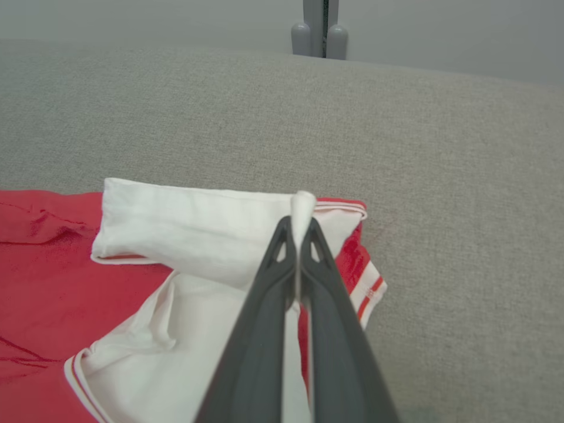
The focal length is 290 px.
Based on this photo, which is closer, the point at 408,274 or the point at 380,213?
the point at 408,274

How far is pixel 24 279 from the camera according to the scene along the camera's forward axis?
203 millimetres

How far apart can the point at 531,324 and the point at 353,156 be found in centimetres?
16.3

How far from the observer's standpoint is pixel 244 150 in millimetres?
242

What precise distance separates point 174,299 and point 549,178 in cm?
28.7

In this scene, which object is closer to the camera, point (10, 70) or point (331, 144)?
point (331, 144)

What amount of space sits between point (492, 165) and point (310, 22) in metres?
0.455

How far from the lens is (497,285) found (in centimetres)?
17.4

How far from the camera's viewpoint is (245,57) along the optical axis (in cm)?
32.4

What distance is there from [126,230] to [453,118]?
0.871ft

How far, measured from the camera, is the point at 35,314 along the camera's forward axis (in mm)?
193

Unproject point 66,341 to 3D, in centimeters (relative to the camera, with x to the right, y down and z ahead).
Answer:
(-13.6, 8.2, 18.5)

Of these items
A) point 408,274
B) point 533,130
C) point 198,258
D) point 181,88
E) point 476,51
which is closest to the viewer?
point 198,258

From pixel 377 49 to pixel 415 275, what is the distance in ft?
1.652

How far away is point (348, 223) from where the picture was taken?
15.4 cm

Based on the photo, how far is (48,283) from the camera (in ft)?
0.662

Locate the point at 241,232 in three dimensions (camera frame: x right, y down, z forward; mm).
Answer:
(-20, 10, 142)

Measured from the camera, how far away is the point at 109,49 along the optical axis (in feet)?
1.171

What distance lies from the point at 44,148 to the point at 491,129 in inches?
15.70

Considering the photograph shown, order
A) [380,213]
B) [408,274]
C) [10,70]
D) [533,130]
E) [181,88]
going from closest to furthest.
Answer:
[408,274], [380,213], [533,130], [181,88], [10,70]

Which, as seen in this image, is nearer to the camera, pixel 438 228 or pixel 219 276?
pixel 219 276

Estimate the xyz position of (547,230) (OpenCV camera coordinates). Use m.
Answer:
(0.188, 0.013, 0.187)

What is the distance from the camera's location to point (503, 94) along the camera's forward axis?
0.851 feet
